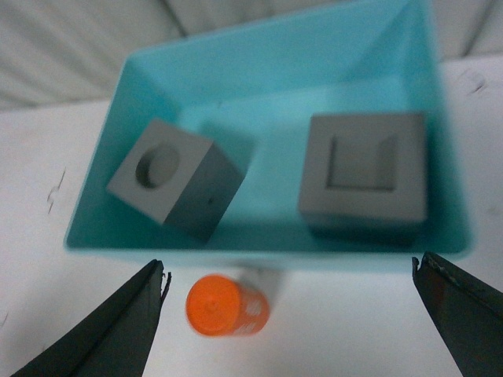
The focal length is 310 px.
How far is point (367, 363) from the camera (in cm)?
25.9
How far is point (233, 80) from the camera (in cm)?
38.5
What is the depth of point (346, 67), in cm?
34.8
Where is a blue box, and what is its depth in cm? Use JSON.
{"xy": [247, 86], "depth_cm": 39.1}
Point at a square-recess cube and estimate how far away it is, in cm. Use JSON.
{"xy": [364, 184], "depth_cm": 24.4}
